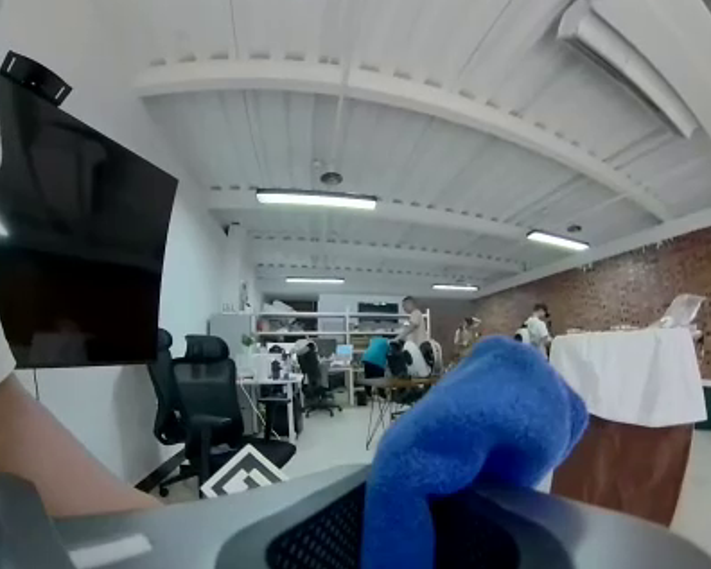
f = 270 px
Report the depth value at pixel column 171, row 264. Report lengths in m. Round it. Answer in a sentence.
In this image, the depth of pixel column 171, row 264 is roughly 2.4 m.
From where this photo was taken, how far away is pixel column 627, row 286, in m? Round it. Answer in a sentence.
In this image, the depth of pixel column 627, row 286 is roughly 2.9 m.
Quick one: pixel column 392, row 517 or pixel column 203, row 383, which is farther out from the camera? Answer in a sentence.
Comparing pixel column 203, row 383 with pixel column 392, row 517, the object at greater depth is pixel column 203, row 383.
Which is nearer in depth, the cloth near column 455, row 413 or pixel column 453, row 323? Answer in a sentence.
When the cloth near column 455, row 413 and pixel column 453, row 323 are compared by distance to the camera, the closer is the cloth near column 455, row 413.
